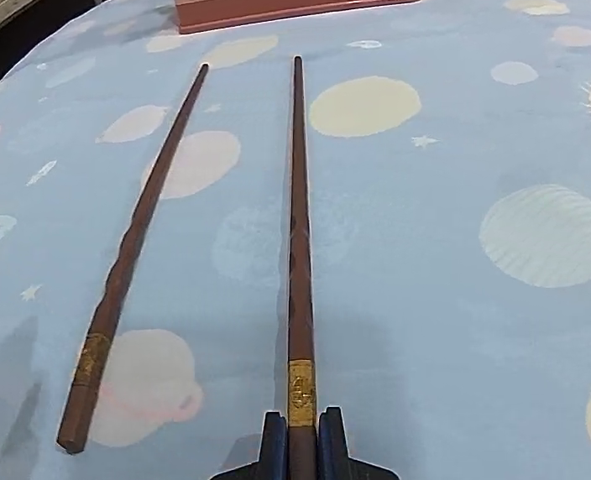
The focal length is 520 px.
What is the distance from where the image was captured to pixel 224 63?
0.304 metres

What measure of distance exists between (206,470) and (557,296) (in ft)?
0.364

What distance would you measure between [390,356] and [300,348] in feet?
0.082

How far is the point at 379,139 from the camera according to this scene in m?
0.213

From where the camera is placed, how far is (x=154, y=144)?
0.821 feet

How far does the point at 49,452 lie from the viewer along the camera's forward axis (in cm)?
13.4

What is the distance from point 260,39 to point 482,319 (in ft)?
0.828

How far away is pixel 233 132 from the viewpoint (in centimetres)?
24.0

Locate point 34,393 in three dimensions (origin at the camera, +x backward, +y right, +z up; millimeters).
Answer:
(-152, -87, -49)

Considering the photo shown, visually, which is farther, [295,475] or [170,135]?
[170,135]

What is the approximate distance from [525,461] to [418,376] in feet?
0.121

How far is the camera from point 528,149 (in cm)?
19.2

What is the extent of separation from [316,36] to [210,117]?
103mm

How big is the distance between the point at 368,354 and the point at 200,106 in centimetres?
17.9

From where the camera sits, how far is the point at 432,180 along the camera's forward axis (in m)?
0.188

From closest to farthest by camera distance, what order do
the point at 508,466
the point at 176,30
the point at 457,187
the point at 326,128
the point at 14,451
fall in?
the point at 508,466
the point at 14,451
the point at 457,187
the point at 326,128
the point at 176,30

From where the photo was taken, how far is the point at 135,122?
0.896 feet

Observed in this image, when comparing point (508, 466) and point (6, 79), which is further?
point (6, 79)

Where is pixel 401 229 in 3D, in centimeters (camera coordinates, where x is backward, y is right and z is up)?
(-17.2, 3.5, 0.4)

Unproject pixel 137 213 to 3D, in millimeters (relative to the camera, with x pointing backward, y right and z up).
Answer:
(-206, -64, 12)

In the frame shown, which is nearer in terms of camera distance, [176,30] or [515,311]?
[515,311]

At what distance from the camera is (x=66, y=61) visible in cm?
40.0

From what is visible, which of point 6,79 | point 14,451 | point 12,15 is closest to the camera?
point 14,451
